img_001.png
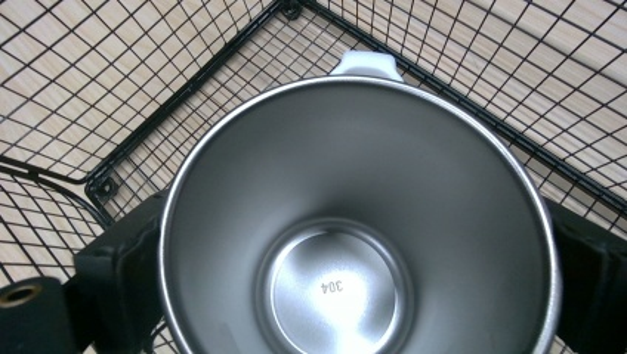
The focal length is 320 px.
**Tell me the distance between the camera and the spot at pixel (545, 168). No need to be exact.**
approx. 0.18 meters

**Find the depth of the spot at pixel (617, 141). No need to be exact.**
approx. 0.18 meters

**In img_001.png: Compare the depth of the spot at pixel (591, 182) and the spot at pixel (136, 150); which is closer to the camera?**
the spot at pixel (591, 182)

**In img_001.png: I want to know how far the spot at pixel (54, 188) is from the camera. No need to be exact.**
approx. 0.19 meters

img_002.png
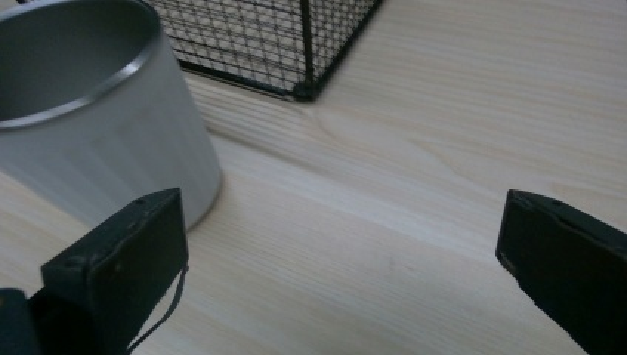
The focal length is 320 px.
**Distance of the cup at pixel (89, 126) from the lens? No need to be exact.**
approx. 0.11 meters

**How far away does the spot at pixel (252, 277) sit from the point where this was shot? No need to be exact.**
approx. 0.17 meters

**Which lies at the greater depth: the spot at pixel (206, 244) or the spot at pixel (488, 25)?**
the spot at pixel (488, 25)

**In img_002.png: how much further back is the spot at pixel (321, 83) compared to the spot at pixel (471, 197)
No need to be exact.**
approx. 0.06 meters

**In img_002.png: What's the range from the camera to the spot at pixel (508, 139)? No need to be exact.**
approx. 0.21 meters

